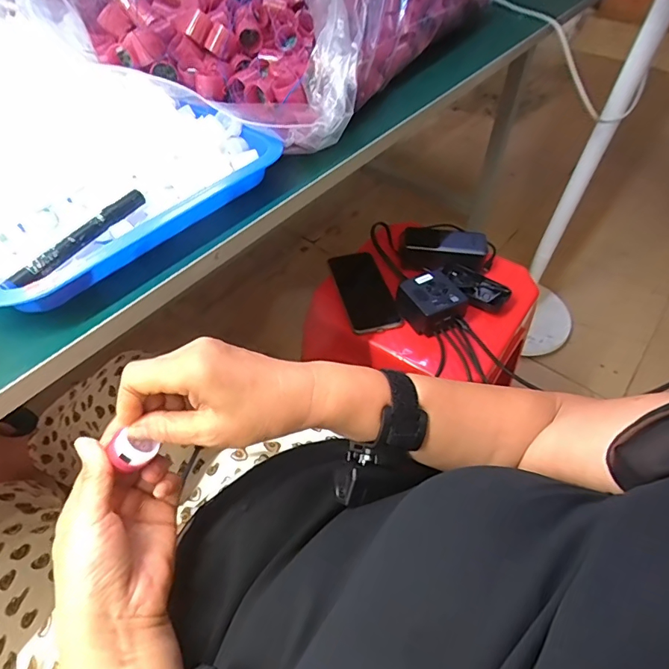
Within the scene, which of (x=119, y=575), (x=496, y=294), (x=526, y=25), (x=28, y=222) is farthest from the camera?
(x=526, y=25)

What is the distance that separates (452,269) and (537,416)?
39.6 cm

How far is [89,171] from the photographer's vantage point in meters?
0.428

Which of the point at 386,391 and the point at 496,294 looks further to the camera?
the point at 496,294

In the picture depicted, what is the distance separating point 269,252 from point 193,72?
2.834ft

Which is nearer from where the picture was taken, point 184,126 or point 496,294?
point 184,126

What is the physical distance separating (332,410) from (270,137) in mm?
281

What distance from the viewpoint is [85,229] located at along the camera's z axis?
0.363 m

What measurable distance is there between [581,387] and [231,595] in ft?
3.564

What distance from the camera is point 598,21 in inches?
48.80

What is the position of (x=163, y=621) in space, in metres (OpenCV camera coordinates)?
(-0.107, 0.179, 0.290)

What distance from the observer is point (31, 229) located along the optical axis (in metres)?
0.398

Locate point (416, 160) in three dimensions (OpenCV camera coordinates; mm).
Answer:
(266, -567, 1510)

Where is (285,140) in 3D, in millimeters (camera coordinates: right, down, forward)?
(-48, -188, 451)

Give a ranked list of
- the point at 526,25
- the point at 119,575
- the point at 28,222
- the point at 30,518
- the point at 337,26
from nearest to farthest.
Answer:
the point at 119,575, the point at 28,222, the point at 337,26, the point at 30,518, the point at 526,25

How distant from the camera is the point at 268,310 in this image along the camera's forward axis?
1.366 m

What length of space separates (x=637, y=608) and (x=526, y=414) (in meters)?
0.183

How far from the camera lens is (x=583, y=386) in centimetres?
116.7

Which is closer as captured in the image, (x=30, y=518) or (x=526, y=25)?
(x=30, y=518)

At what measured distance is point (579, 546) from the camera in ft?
0.709

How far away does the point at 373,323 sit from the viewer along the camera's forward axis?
2.208ft

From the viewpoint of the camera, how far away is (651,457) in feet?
0.823

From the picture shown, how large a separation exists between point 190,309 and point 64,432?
59.4 cm
